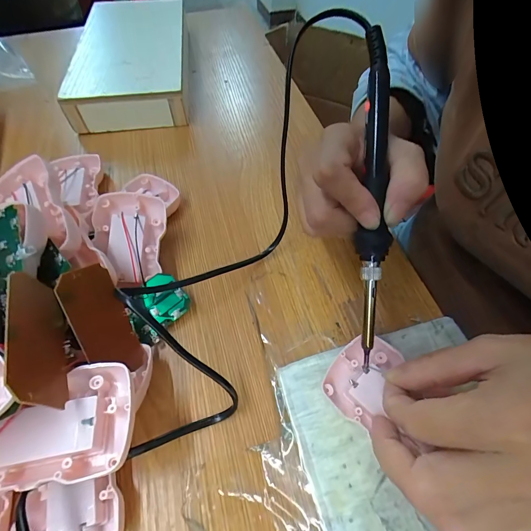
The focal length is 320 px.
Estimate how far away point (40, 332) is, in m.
0.161
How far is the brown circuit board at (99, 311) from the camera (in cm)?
20.1
